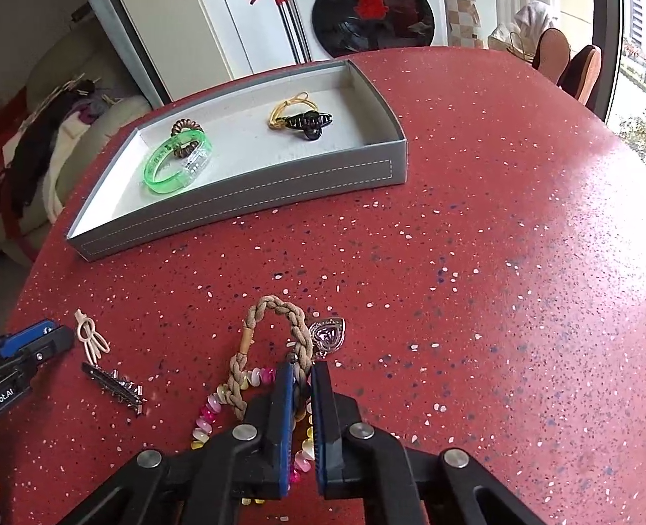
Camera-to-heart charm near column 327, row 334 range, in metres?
0.149 meters

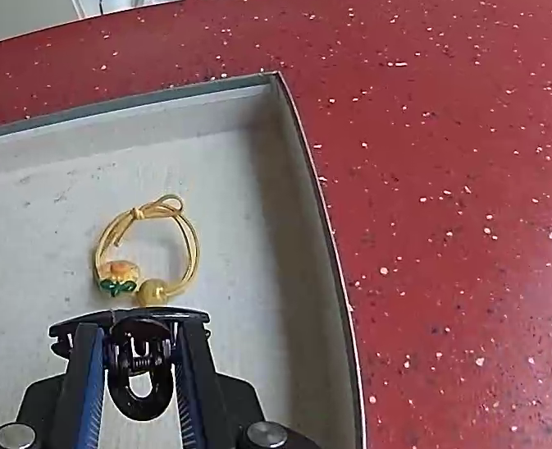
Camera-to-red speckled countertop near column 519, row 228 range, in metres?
0.231 meters

